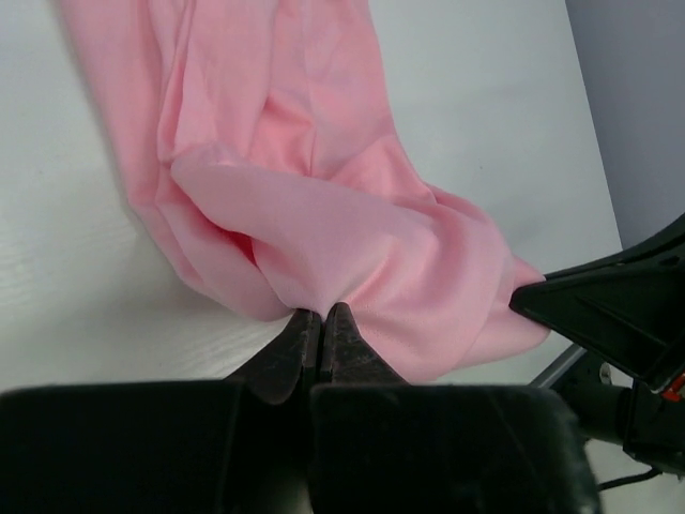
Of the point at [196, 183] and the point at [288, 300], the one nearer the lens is the point at [288, 300].
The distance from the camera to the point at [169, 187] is 0.235 metres.
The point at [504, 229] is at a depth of 0.449 metres.
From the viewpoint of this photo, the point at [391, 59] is 0.369 metres away.
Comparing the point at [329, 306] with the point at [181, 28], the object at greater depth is the point at [181, 28].
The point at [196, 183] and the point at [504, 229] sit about 0.343 metres from each other.
